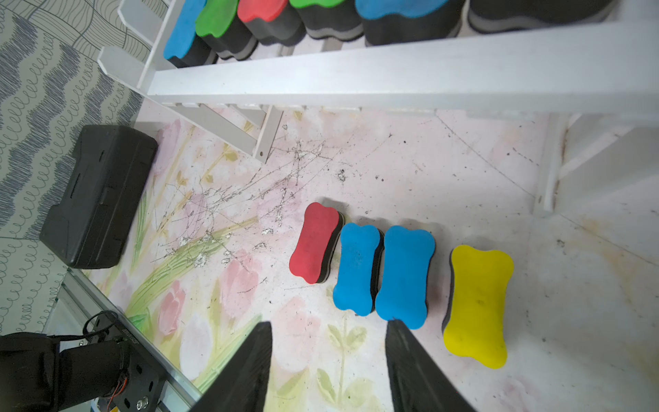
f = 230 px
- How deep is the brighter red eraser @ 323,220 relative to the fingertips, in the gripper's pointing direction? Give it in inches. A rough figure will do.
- ~5 in.
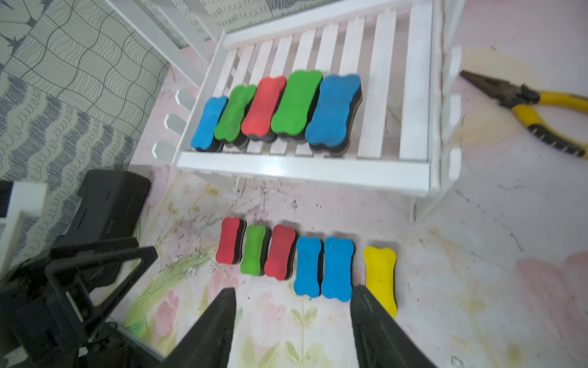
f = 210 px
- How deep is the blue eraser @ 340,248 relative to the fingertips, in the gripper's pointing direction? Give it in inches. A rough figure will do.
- ~6 in.
